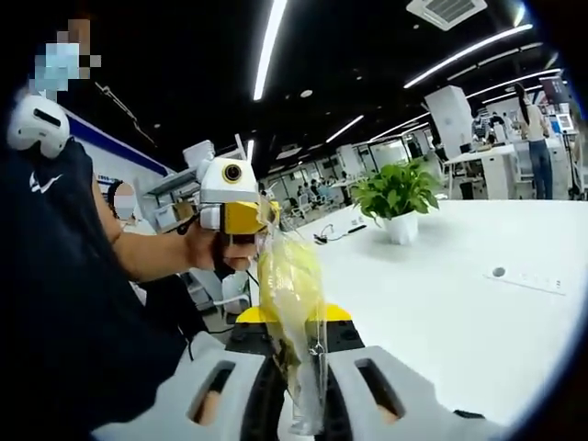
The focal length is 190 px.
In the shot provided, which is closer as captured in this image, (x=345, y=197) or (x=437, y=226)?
(x=437, y=226)

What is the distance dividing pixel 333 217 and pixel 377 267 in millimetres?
1094

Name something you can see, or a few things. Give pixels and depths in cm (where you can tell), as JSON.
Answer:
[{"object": "clear plastic bag", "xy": [292, 285]}, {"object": "large white table", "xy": [459, 322]}, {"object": "potted plant", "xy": [400, 197], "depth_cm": 60.7}]

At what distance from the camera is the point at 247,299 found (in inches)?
44.81

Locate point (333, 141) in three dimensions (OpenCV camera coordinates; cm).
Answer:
(113.7, -223.9, 534.6)

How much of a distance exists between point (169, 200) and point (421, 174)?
11.845 feet

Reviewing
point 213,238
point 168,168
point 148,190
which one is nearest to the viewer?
point 213,238

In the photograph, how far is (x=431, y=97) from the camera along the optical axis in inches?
141.93

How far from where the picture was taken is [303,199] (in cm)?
532.2

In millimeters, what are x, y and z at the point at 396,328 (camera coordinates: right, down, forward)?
(222, 246, 331)

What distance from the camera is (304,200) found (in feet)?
17.461

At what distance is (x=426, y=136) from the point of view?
4.413 m

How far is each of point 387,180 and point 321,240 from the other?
621 mm

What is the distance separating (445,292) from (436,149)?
503.9 centimetres

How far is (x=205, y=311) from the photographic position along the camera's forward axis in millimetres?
2243

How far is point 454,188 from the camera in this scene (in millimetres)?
2967

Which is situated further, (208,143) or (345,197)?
(345,197)

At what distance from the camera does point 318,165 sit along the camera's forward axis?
5.440 meters
